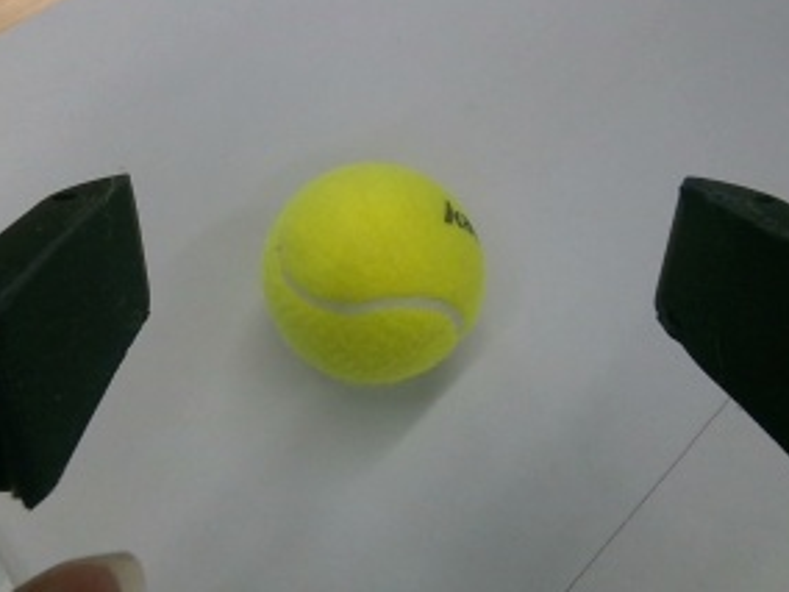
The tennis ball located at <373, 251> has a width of 6 centimetres.
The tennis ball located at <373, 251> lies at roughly 15 centimetres from the camera.
